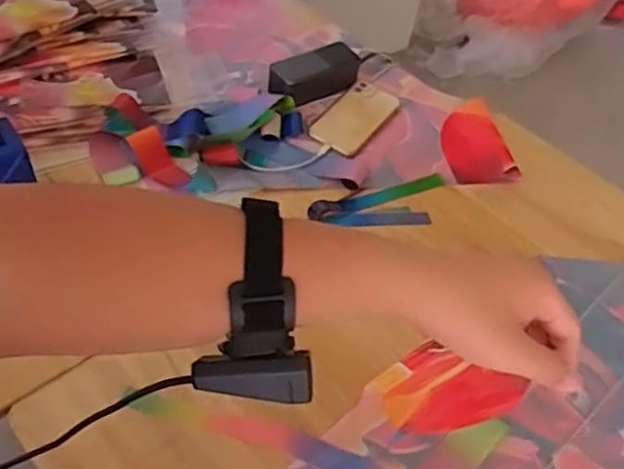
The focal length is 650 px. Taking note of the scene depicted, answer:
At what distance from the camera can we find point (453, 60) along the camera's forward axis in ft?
6.122

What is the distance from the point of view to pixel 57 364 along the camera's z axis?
60.8 centimetres

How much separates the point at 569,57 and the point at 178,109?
1388 mm

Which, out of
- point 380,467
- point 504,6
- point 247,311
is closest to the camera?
point 247,311

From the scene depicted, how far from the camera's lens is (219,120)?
854 millimetres

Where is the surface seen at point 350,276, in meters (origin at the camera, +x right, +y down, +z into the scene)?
(0.022, 0.024, 0.369)

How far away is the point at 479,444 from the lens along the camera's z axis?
2.030 ft

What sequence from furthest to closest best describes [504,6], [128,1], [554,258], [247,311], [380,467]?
[504,6]
[128,1]
[554,258]
[380,467]
[247,311]

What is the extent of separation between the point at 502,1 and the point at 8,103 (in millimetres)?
1457

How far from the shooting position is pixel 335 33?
1025 millimetres

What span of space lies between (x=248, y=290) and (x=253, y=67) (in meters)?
0.674

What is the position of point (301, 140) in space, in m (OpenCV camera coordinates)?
(-0.014, -0.124, 0.865)

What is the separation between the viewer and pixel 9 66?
81.8 cm

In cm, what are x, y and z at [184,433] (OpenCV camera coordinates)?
(-11.6, 18.0, 59.3)

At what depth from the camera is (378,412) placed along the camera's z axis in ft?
2.029

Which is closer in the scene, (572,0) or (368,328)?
(368,328)

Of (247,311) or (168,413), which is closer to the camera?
(247,311)

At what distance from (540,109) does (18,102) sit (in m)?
1.435

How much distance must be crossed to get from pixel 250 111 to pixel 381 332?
375 millimetres

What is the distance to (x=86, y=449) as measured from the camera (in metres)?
0.567

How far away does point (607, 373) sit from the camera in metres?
0.687

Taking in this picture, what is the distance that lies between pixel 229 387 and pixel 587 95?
1712 mm

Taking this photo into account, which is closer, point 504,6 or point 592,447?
point 592,447
